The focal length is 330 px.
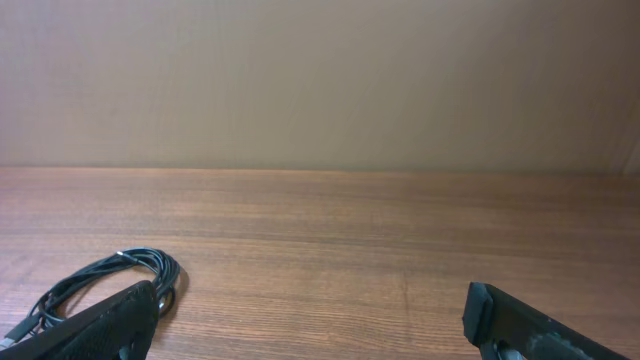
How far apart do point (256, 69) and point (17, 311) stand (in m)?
0.46

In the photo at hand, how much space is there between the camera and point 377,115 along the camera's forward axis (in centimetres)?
59.8

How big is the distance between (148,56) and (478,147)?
633 mm

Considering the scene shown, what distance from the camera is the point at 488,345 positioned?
0.09 m

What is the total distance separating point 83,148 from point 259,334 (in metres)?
0.62

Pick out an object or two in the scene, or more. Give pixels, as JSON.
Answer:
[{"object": "cables", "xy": [110, 280]}]

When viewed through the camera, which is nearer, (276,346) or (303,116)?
(276,346)

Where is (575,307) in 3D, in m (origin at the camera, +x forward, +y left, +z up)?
(0.321, -0.259, -0.128)

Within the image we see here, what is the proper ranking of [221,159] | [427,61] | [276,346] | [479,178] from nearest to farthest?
[276,346] → [427,61] → [479,178] → [221,159]

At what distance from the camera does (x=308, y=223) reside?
472 mm

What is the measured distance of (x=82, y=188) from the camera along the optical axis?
596 millimetres

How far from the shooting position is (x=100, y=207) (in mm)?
528

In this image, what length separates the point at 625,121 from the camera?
56.4 centimetres

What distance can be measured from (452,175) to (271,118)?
35.6 centimetres

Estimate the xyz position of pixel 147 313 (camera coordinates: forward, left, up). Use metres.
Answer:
(0.088, 0.046, -0.037)

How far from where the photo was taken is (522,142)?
0.60 metres

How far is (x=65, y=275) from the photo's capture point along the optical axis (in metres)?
0.38

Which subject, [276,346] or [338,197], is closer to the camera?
[276,346]
